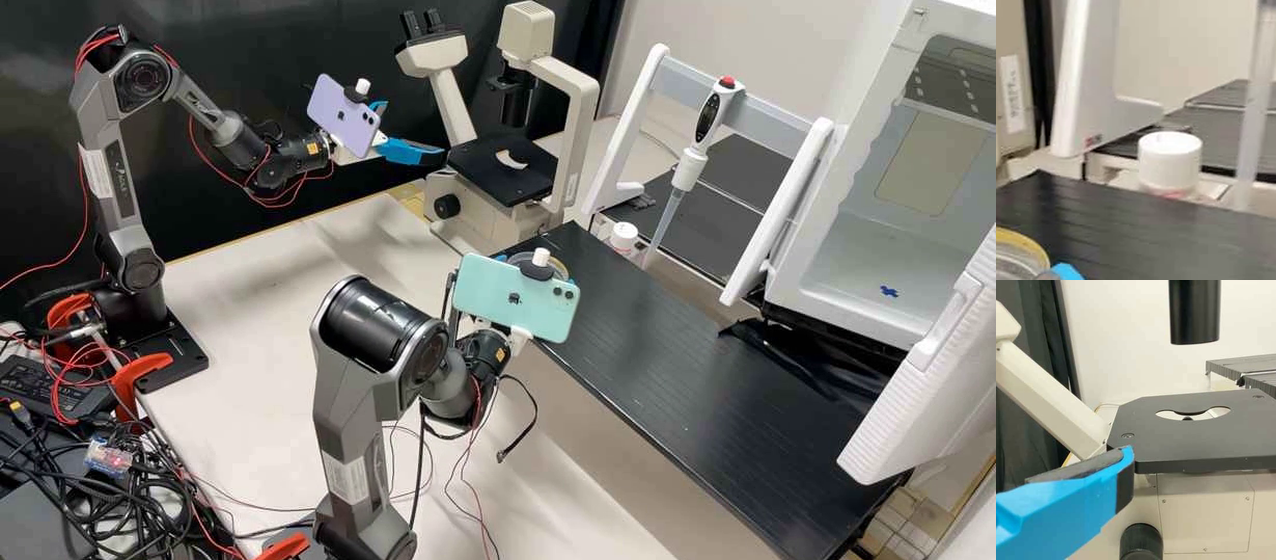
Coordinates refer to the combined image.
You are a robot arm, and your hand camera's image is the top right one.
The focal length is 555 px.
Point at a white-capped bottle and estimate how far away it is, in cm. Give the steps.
Pixel: (1167, 164)
Edges: (1137, 160), (1200, 166)
Size in the image = √((1200 - 1137)² + (166 - 160)²) = 63 px
Actual size ≈ 4.2 cm
Depth = focal length · actual size / size in the image = 555 · 4.2 / 63 = 37.0 cm
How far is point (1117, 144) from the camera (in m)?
0.482
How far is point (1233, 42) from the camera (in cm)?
120.0
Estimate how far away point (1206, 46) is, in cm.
123.1
